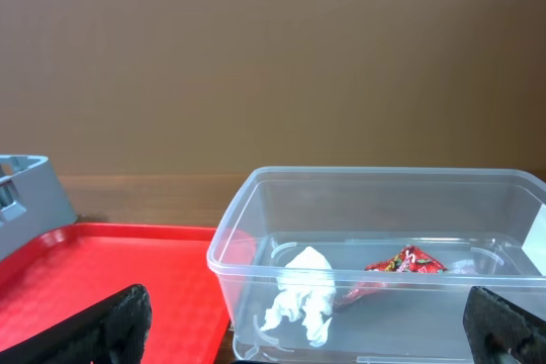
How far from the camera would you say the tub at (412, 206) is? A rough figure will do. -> 396 mm.
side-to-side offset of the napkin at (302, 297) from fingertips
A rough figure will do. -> Left by 5 mm.
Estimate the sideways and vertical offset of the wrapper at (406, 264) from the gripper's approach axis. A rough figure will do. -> Right by 107 mm / down by 159 mm.
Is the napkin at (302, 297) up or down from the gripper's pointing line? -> Down.
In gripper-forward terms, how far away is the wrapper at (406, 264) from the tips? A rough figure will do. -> 215 mm.
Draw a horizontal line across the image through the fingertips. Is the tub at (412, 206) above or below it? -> Above.
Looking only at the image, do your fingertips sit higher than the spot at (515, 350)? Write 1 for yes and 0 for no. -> 1.
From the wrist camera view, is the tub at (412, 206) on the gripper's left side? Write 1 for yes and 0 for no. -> 0
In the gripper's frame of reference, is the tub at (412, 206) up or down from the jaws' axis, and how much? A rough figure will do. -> Down by 122 mm.
